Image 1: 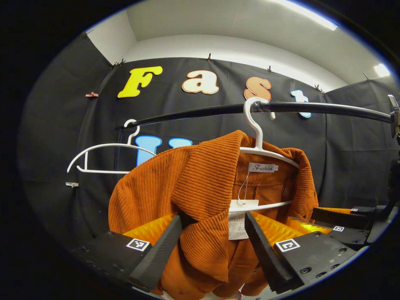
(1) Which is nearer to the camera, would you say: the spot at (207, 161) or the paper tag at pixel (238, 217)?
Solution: the spot at (207, 161)
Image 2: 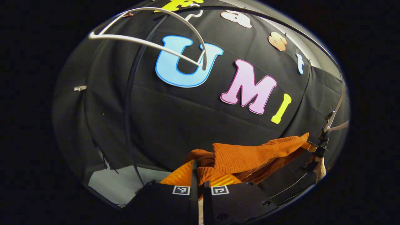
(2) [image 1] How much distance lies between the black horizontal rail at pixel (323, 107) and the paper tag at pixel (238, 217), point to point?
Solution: 0.236 meters
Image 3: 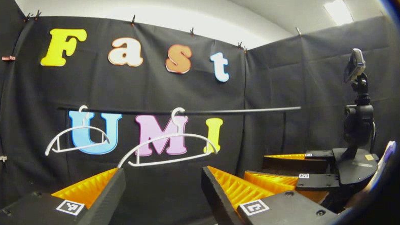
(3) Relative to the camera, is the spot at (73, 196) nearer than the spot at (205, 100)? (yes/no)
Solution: yes
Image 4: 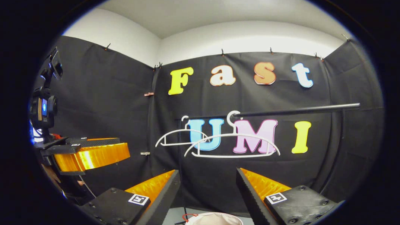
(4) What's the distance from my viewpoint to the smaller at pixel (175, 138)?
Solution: 1.068 meters
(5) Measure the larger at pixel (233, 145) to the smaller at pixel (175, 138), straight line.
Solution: 0.530 meters
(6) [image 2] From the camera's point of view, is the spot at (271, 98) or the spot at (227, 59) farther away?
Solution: the spot at (271, 98)
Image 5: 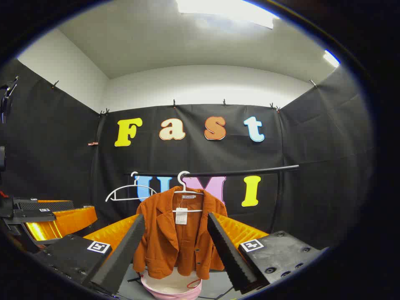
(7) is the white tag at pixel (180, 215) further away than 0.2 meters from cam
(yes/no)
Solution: yes
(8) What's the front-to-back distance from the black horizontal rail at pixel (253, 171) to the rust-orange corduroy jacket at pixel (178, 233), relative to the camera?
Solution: 0.074 meters
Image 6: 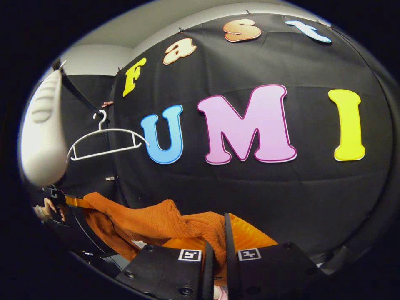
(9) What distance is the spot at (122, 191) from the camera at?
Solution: 0.937 meters
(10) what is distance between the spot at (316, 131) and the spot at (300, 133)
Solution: 0.062 meters
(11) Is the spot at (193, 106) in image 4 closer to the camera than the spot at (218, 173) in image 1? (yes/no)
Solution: no
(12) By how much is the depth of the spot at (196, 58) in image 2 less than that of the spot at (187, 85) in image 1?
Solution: 0.351 meters
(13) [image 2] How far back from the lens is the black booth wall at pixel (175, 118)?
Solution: 0.531 meters
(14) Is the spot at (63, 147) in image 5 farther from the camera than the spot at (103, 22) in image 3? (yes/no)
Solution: no
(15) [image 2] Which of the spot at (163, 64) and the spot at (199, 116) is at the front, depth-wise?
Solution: the spot at (163, 64)
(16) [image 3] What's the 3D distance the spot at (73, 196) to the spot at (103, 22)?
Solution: 1.234 meters
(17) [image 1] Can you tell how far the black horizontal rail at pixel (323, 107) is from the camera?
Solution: 0.121 meters
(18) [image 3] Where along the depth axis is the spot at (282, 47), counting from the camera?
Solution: 1.123 meters
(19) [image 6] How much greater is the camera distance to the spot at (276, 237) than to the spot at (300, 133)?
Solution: 0.051 meters
